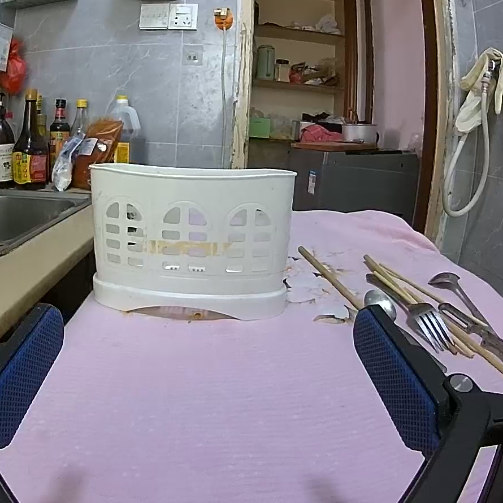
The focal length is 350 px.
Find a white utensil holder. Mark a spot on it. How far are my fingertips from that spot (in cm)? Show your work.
Where the fingertips would meet: at (204, 298), depth ≈ 13.1 cm
White utensil holder: at (192, 242), depth ≈ 28.9 cm
Forward = object depth - fingertip depth = 28.9 - 13.1 = 15.8 cm
Right of the fingertips ≈ -1.0 cm
Down from the fingertips ≈ -0.6 cm
Total distance = sqrt(forward^2 + right^2 + down^2) = sqrt(15.8^2 + (-1.0)^2 + (-0.6)^2) = 15.8 cm
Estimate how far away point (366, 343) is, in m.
0.098
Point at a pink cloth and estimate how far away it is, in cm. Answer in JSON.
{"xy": [203, 391], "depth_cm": 20.6}
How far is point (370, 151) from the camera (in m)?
1.351
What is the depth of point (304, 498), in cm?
12.0
